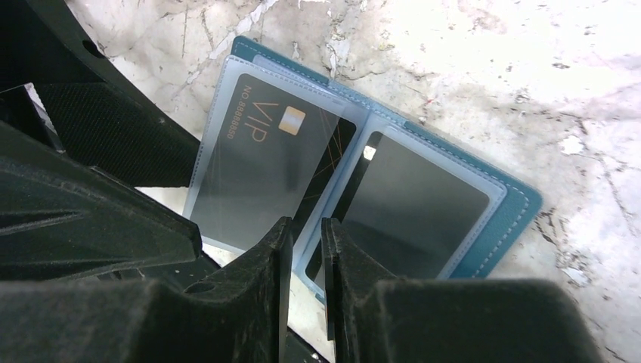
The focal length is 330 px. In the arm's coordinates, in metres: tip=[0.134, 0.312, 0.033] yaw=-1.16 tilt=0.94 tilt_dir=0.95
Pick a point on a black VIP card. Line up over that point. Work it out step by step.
Black VIP card: at (283, 140)
Spot straight below the gripper: (334, 215)
Error right in the image ~ -0.009 m
Error up in the image ~ 0.038 m
Image right, in the arm's axes = (cos(yaw), sin(yaw)) = (cos(-1.16), sin(-1.16)) = (0.399, -0.917)
Image up, in the arm's axes = (-sin(yaw), cos(yaw)) = (0.917, 0.399)
Move = error right * image right + error up * image up = -0.009 * (0.399, -0.917) + 0.038 * (0.917, 0.399) = (0.031, 0.023) m
Goal = tip + move = (0.134, 0.312) + (0.031, 0.023) = (0.165, 0.335) m
Distance to move = sqrt(0.031**2 + 0.023**2) = 0.039 m
Already lined up (within 0.02 m)? 0.039 >= 0.02, so no
